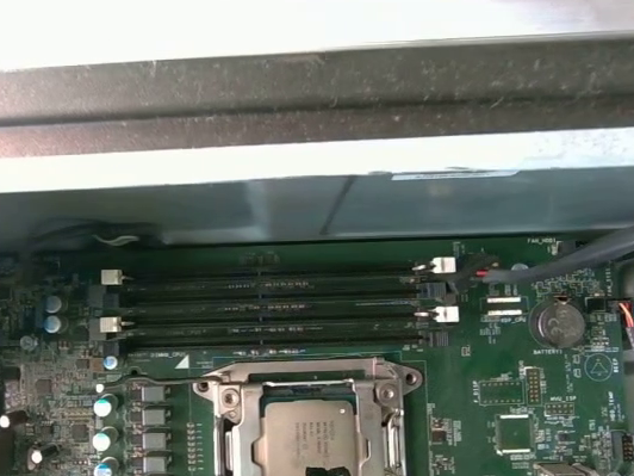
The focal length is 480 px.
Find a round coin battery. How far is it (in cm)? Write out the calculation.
Position in the image: (557, 321)
Endpoints: (541, 301), (571, 346)
Size in pixels = √((571 − 541)² + (346 − 301)²) = 54 px
Real size ≈ 2.3 cm
Distance = focal length × real size / size in pixels = 480 × 2.3 / 54 = 20.4 cm
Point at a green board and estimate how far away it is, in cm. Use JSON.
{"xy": [507, 390], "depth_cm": 21.2}
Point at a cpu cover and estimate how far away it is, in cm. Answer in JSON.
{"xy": [304, 372], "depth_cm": 21.4}
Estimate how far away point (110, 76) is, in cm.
6.9
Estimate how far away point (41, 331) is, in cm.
22.1
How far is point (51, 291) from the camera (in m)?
0.221
